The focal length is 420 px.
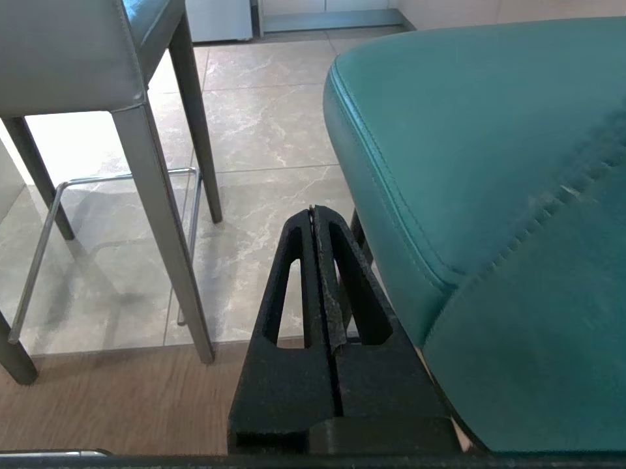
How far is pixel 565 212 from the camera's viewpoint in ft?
0.344

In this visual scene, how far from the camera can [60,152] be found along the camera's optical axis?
4.408ft

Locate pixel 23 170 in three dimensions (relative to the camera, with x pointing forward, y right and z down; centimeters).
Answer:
(121.5, -88.8, -19.5)

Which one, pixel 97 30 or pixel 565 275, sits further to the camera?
pixel 97 30

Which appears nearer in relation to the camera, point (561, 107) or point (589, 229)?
point (589, 229)

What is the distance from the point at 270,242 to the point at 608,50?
31.70 inches

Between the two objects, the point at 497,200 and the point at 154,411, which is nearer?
the point at 497,200

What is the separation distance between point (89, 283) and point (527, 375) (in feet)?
3.253

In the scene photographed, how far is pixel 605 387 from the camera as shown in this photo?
4.56 inches

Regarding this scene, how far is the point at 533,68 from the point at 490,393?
0.253 meters

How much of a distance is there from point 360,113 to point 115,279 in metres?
0.838

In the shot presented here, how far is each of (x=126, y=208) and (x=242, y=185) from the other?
1.081 feet

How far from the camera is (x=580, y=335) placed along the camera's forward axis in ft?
0.379

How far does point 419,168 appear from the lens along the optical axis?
24.1 cm

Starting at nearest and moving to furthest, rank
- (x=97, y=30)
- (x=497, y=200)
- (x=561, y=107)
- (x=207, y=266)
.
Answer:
(x=497, y=200), (x=561, y=107), (x=97, y=30), (x=207, y=266)

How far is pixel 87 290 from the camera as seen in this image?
920mm

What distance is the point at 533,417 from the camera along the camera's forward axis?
148 mm

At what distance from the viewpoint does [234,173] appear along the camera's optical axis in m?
1.263

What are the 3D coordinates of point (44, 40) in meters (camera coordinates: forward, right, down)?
(0.388, -0.263, -0.190)

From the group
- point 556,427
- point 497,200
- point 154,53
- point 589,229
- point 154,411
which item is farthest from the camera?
point 154,411

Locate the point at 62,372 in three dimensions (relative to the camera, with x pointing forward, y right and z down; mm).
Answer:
(775, -487, 268)

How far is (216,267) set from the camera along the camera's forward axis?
0.985m

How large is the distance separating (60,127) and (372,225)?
158.8 centimetres
